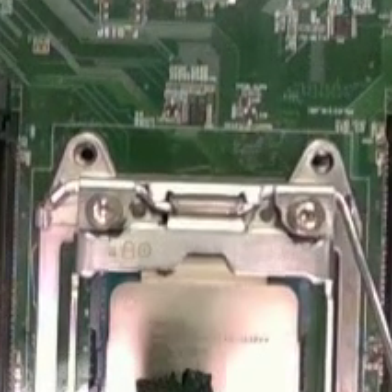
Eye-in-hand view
The Euclidean distance from the spot at (41, 94) to the cpu at (221, 327) measures 67 millimetres.
In camera coordinates, the cpu at (221, 327) has a depth of 169 millimetres.
The spot at (389, 210) is at a depth of 178 millimetres.
In camera coordinates, the spot at (383, 343) has a depth of 176 millimetres.
